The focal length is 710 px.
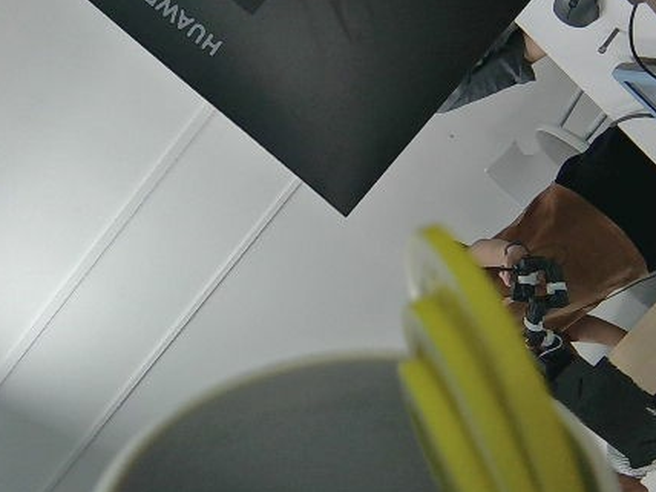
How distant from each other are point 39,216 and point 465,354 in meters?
2.607

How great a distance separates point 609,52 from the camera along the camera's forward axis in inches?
46.56

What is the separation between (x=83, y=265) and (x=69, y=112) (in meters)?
0.570

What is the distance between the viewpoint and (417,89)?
727mm

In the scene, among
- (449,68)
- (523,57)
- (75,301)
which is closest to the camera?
(449,68)

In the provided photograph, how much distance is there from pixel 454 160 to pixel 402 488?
106.83 inches

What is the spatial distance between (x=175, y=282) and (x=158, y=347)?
272 millimetres

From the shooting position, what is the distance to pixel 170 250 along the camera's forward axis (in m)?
2.680

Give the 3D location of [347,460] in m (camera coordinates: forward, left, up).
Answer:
(0.165, -0.004, -0.050)

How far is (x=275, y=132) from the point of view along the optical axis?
0.737 meters

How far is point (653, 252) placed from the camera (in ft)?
6.402

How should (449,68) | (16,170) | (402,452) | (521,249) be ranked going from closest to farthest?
(402,452) < (449,68) < (521,249) < (16,170)

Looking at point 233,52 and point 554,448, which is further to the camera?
point 233,52

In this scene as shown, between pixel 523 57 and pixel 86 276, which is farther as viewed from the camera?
pixel 86 276

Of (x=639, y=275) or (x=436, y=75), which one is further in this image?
(x=639, y=275)

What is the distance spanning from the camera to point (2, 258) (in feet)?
8.453

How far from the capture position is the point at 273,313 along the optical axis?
2.839 m

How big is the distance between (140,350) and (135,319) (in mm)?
130

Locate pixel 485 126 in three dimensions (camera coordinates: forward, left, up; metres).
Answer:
(2.787, -0.614, 0.469)

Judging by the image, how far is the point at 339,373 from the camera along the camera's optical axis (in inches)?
6.41

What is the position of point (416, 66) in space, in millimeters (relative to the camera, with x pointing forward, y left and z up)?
(725, -90, 184)

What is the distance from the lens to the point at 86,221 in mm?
2591

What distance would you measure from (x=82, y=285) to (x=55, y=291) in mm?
98
